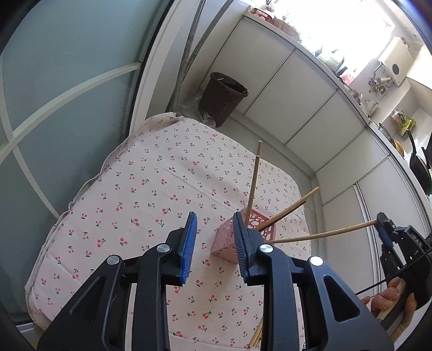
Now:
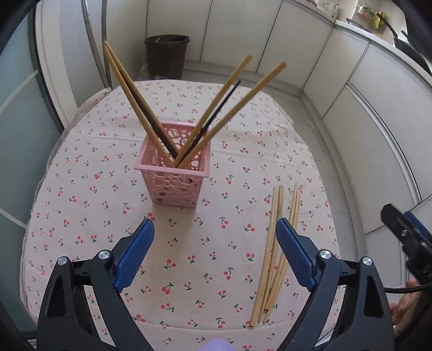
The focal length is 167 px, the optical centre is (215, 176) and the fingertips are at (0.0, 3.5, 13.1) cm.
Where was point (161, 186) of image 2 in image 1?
[228, 243]
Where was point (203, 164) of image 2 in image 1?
[270, 236]
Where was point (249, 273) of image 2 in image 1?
[257, 313]
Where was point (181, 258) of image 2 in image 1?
[221, 295]
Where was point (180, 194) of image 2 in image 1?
[236, 253]
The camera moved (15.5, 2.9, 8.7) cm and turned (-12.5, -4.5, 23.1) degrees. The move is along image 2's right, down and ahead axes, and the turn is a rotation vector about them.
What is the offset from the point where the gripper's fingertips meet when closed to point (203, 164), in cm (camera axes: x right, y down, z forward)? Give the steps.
Match in image 1: (270, 236)
Lens distortion: too large to triangulate
Depth ~ 17.7 cm
Right of the camera = (x - centre x) * depth / focal length = (203 - 215) * 17.7 / 167 = -1.3 cm
Down from the camera = (y - centre y) * depth / focal length = (164 - 176) * 17.7 / 167 = -1.3 cm
From the fingertips = (right, down, depth) - fingertips = (-1.3, -1.3, 17.7) - (0.0, 3.5, 13.1) = (-1.3, -4.8, 4.6) cm
Between the fingers? no
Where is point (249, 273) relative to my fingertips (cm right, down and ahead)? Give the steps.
Match in image 1: (257, 313)
Lens distortion: too large to triangulate
Depth ~ 20.8 cm
Right of the camera ~ 4.8 cm
Down from the camera ~ 14.0 cm
From the fingertips = (right, down, depth) - fingertips = (4.8, 14.0, 20.8) - (0.0, 3.5, 13.1) = (4.8, 10.5, 7.7) cm
Between the fingers? no
